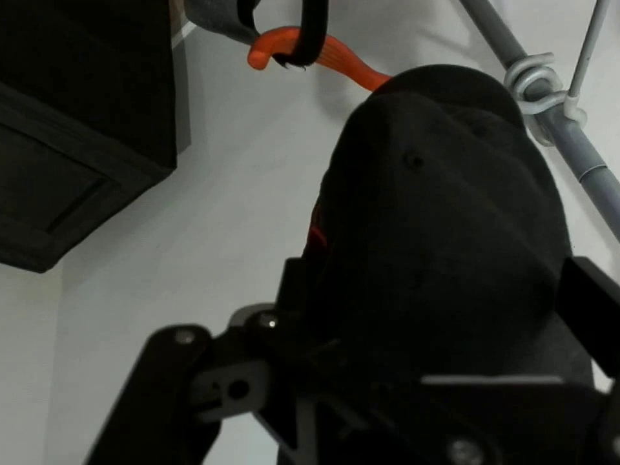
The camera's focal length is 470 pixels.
need distance point 62,295 to point 453,434
(Unit: centimeters) Leave out the unit. 146.2
Compute the depth of point 469,213 in camera coordinates. (Unit: centimeters) Leave out the unit. 14.0
Which is closest to the camera between point 71,302 and point 309,117? point 309,117
Tell which is farther away: point 453,434 or point 62,295. point 62,295
How far does point 469,213 sit from point 71,302, in centimeters? Leave out the unit. 136.1
